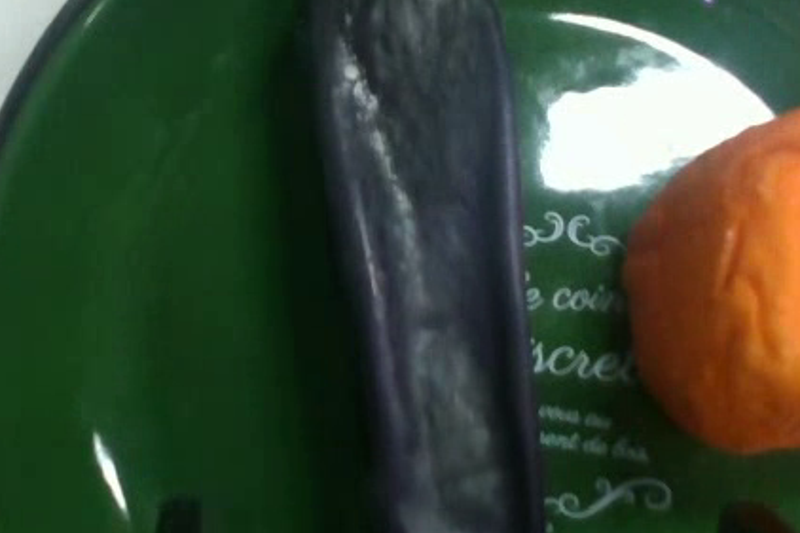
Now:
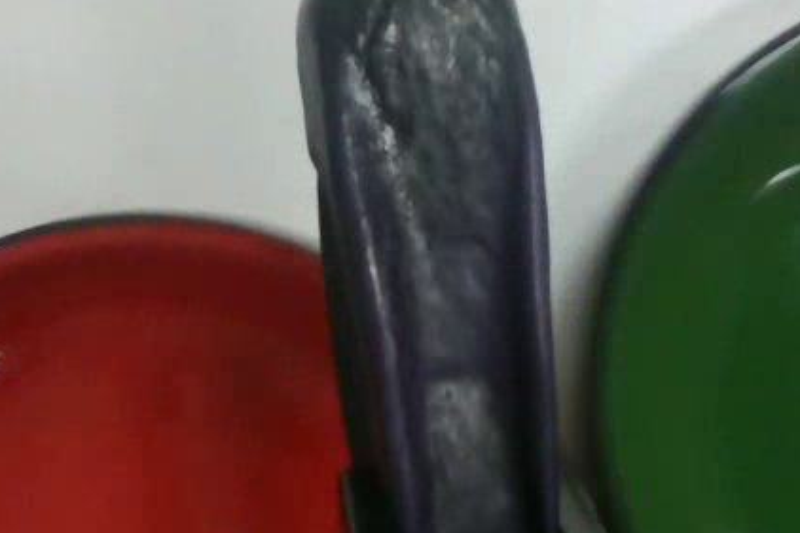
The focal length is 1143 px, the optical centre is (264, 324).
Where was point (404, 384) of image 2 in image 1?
moved
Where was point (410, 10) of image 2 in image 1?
moved
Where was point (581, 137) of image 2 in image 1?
[13, 12]
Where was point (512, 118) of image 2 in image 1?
moved
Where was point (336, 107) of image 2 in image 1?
moved
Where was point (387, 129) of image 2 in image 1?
moved
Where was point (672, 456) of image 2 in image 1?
[76, 416]
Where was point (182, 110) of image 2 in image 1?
out of view
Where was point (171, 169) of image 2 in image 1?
out of view
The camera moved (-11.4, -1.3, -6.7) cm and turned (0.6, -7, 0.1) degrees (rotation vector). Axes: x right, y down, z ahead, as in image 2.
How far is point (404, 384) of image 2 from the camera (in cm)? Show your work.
In image 1: it moved, so can't triangulate
Depth by eye ≈ 15.2 cm
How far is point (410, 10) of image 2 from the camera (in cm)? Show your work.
In image 1: it moved, so can't triangulate
Depth by eye ≈ 15.3 cm
